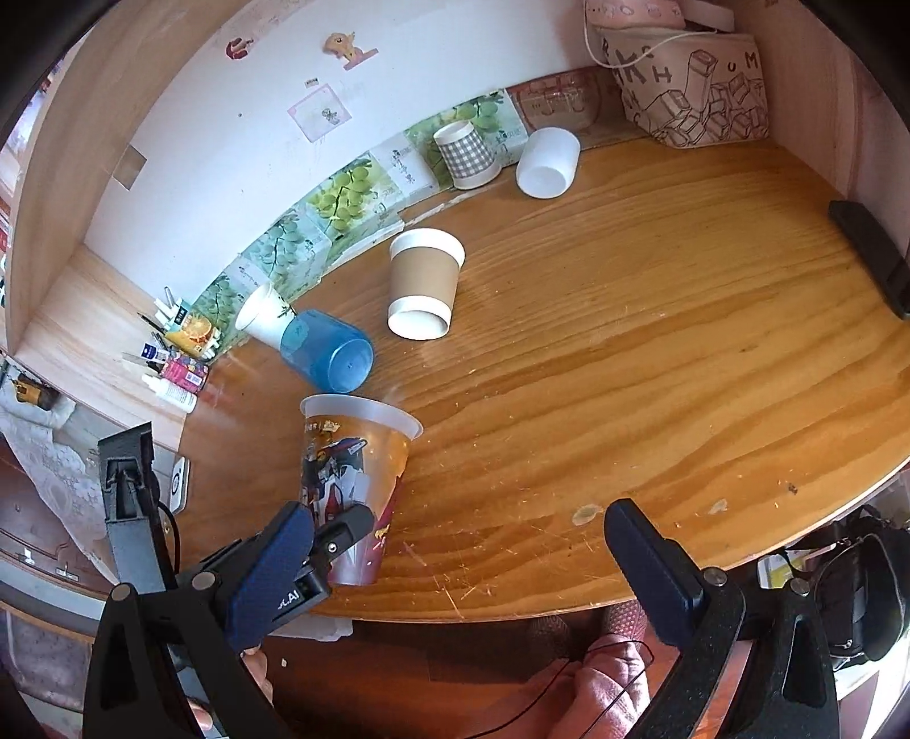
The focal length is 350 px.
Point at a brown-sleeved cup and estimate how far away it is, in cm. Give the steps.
Location: (427, 257)
Endpoints: (390, 283), (456, 285)
Size in the image = √((456 - 390)² + (285 - 283)²) = 66 px
Real size ≈ 5.6 cm
Distance from the camera = focal length × real size / size in the image = 350 × 5.6 / 66 = 29.7 cm
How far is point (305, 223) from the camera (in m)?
0.48
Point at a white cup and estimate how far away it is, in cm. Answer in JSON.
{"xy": [547, 165], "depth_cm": 28.6}
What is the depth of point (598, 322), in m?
0.24
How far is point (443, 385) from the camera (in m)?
0.28
